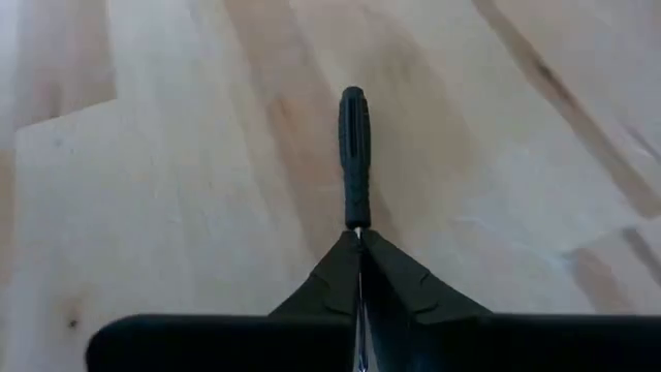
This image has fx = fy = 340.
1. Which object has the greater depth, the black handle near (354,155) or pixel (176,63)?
Pixel (176,63)
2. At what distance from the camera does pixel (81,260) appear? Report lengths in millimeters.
113 millimeters
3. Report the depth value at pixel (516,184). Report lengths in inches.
4.6 inches
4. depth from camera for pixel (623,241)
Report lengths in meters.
0.107 meters
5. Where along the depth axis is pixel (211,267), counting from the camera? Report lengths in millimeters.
110 millimeters
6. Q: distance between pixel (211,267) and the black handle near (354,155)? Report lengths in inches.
2.4 inches
